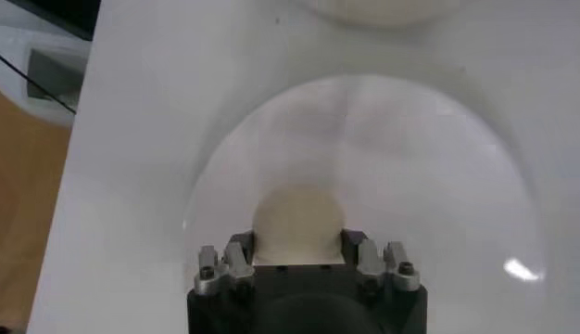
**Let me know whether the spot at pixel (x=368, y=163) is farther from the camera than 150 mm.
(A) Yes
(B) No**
(A)

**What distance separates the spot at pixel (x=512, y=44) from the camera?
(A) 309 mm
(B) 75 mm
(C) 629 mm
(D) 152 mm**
(A)

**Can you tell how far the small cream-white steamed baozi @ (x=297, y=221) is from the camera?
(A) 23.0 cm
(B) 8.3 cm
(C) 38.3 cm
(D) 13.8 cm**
(A)

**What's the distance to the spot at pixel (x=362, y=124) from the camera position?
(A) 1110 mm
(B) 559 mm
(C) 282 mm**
(C)

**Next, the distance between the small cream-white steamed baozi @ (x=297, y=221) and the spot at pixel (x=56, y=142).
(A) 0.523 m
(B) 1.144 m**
(B)

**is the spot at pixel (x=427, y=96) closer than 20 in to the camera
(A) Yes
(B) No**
(A)

